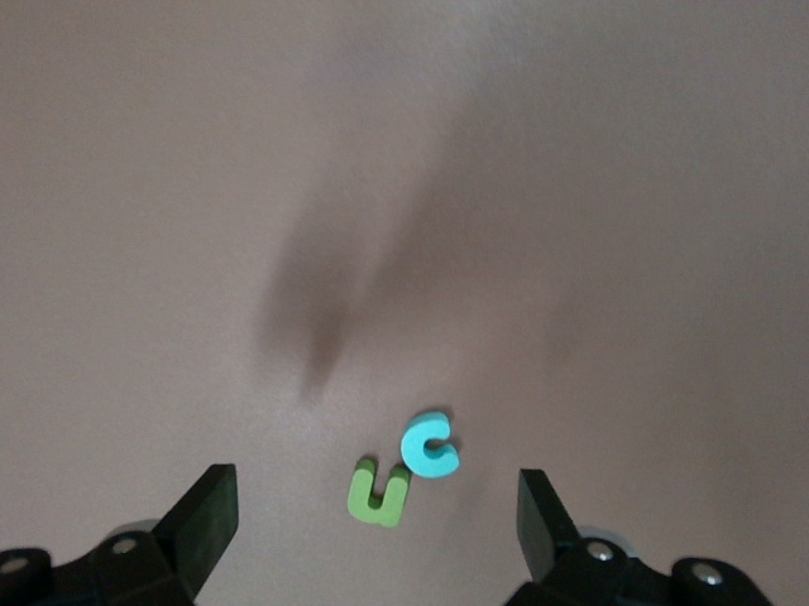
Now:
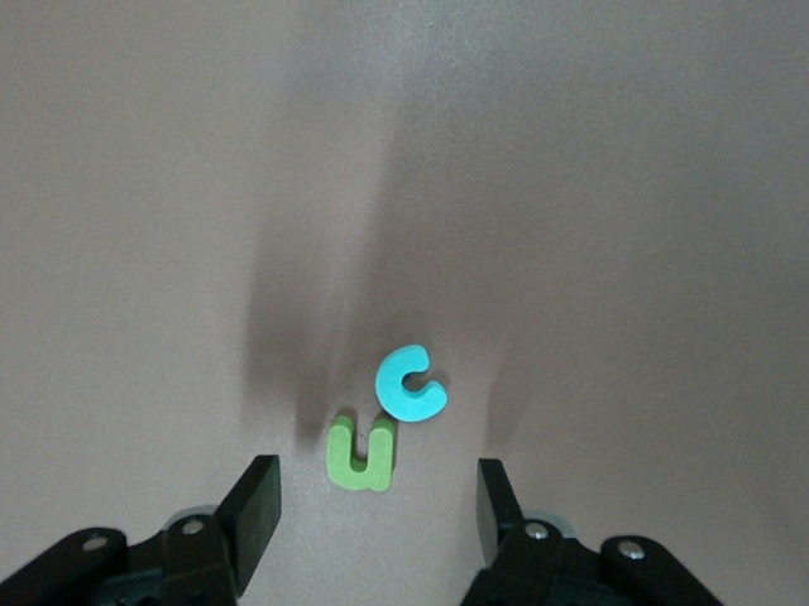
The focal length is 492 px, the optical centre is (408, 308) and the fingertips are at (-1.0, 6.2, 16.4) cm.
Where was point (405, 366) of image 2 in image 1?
[428, 432]
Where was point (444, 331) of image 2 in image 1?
[466, 404]
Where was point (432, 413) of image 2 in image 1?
[445, 473]
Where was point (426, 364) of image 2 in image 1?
[447, 432]
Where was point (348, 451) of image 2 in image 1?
[368, 491]
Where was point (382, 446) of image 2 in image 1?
[397, 492]
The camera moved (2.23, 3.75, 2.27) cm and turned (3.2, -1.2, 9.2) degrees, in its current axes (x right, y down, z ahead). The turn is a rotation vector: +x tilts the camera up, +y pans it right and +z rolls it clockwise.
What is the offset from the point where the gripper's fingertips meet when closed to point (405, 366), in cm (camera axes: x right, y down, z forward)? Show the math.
Match in image 1: (428, 432)
Lens distortion: small
With the camera's turn undone = (428, 432) rotated by (-3.2, 1.2, -9.2) degrees = (461, 456)
Parallax in y = 456 - 366 = 90 px
Pixels from centre = 456 - 308 = 148 px
Depth = (focal length * move down - pixels from centre * move ahead) / parallax = (492 * 3.75 - 148 * 2.27) / 90 = (1845 - 335.96) / 90 = 1509.04 / 90 = 16.8 cm
Right of the camera = (x - centre x) * depth / focal length = (405 - 408) * 16.8 / 492 = -0.1 cm
Down from the camera = (y - centre y) * depth / focal length = (366 - 308) * 16.8 / 492 = 2.0 cm
From the fingertips = (right, down, depth) - fingertips = (-0.1, 2.0, 16.8) - (-1.0, 6.2, 16.4) = (0.9, -4.2, 0.4) cm
Would closing now pinch that exact spot? no
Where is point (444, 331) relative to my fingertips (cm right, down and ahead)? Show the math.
Match in image 1: (466, 404)
Lens distortion: small
With the camera's turn undone = (466, 404) rotated by (-3.2, 1.2, -9.2) degrees = (494, 422)
Parallax in y = 422 - 331 = 91 px
Pixels from centre = 422 - 308 = 114 px
Depth = (focal length * move down - pixels from centre * move ahead) / parallax = (492 * 3.75 - 114 * 2.27) / 91 = (1845 - 258.78) / 91 = 1586.22 / 91 = 17.4 cm
Right of the camera = (x - centre x) * depth / focal length = (444 - 408) * 17.4 / 492 = 1.3 cm
Down from the camera = (y - centre y) * depth / focal length = (331 - 308) * 17.4 / 492 = 0.8 cm
From the fingertips = (right, down, depth) - fingertips = (1.3, 0.8, 17.4) - (-1.0, 6.2, 16.4) = (2.3, -5.4, 1.0) cm
Would closing now pinch that exact spot? no
